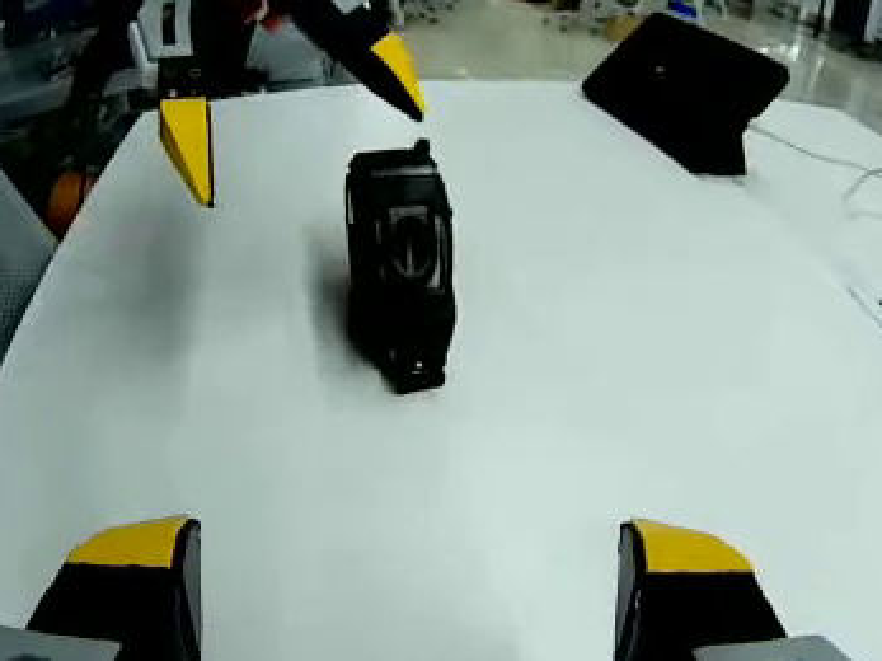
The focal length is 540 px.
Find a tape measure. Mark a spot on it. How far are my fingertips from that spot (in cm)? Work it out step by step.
Where the fingertips would meet: at (427, 505), depth ≈ 12.5 cm
Tape measure: at (405, 252), depth ≈ 23.3 cm
Forward = object depth − fingertip depth = 23.3 − 12.5 = 10.8 cm
Right of the fingertips ≈ -0.7 cm
Down from the fingertips ≈ -6.5 cm
Distance = √(forward² + right² + down²) = √(10.8² + (-0.7)² + (-6.5)²) = 12.6 cm
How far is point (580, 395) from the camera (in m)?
0.246
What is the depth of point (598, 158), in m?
0.461
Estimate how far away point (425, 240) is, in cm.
23.5
